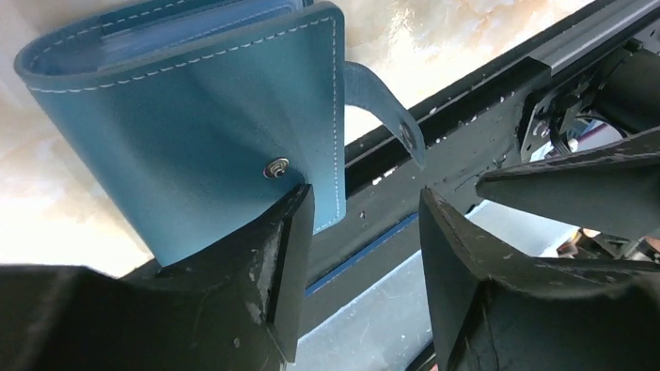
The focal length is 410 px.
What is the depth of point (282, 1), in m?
0.116
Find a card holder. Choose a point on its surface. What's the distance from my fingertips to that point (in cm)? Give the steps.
Where the fingertips would meet: pixel (363, 198), depth ≈ 14.9 cm
Card holder: pixel (191, 86), depth ≈ 9.7 cm
Ahead = object depth − fingertip depth = 9.7 − 14.9 = -5.2 cm
Right of the fingertips ≈ -4.1 cm
Down from the fingertips ≈ -3.3 cm
Straight-line distance = √(ahead² + right² + down²) = √((-5.2)² + (-4.1)² + (-3.3)²) = 7.4 cm
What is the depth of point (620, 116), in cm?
30.6
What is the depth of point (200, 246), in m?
0.141
